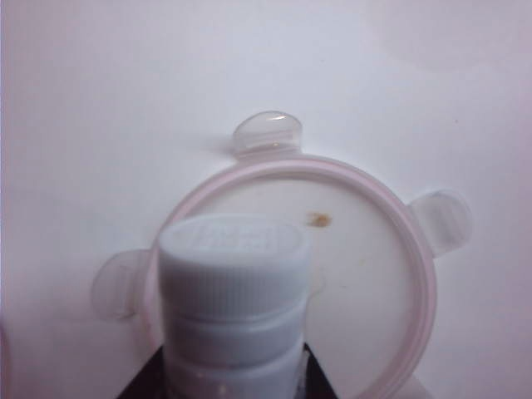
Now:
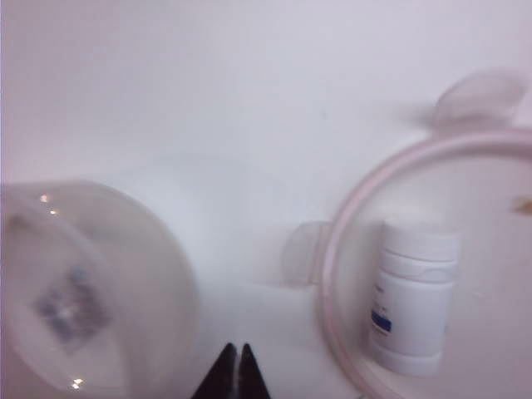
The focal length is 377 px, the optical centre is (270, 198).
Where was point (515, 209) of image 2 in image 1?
[309, 223]
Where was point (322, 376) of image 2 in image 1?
out of view
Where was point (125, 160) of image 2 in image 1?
out of view
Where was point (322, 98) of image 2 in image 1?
[131, 128]
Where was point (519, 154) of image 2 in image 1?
[306, 178]
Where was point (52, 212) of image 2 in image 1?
out of view
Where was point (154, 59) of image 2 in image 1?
out of view
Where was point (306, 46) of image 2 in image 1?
[110, 78]
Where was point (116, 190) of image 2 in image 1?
out of view
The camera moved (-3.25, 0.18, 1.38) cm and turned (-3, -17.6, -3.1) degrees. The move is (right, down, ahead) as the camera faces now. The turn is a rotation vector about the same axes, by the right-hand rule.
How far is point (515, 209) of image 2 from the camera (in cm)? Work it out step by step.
In image 1: (309, 223)
Lens distortion: small
With the camera's turn undone = (309, 223) rotated by (3, 17.6, 3.1) degrees = (433, 210)
Shift in x = 433 - 515 = -82 px
Pixels from centre = 433 - 270 = 163 px
Depth = (focal length * move right - pixels from centre * move ahead) / shift = (377 * (-3.25) - 163 * 1.38) / (-82) = (-1225.25 - 224.94) / (-82) = -1450.19 / (-82) = 17.7 cm
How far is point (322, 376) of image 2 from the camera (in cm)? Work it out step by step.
In image 1: out of view, so can't triangulate
Estimated depth ~ 21.0 cm
